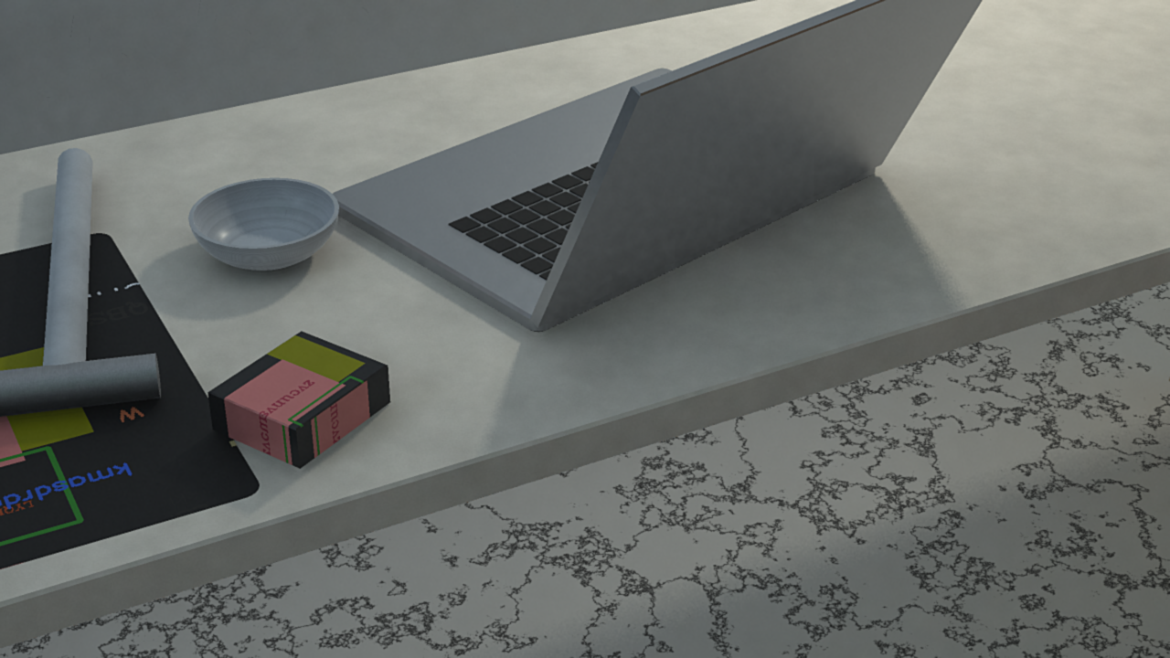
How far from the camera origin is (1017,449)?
2.08 metres

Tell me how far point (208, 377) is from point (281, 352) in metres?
0.06

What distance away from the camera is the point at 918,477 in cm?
203.1

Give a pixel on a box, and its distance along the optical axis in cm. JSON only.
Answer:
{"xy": [300, 398], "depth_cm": 100.7}

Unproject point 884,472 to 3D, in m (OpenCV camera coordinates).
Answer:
(0.345, 0.165, 2.040)

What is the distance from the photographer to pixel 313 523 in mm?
971

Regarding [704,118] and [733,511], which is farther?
[733,511]

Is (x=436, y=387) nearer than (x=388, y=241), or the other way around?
(x=436, y=387)

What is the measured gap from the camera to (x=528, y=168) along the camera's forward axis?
4.228 feet

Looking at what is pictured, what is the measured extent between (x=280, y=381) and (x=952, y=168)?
22.00 inches

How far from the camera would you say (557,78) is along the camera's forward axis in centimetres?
145.5

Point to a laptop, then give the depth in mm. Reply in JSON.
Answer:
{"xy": [663, 162], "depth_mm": 1044}

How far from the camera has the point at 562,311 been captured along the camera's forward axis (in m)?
1.12

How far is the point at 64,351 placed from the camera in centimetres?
105.3

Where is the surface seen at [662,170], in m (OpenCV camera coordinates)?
(0.046, -0.094, 1.053)

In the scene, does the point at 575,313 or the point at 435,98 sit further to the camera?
the point at 435,98

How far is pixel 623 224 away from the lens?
3.532ft

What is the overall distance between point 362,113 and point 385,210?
188 millimetres

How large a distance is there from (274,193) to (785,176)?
0.35 m
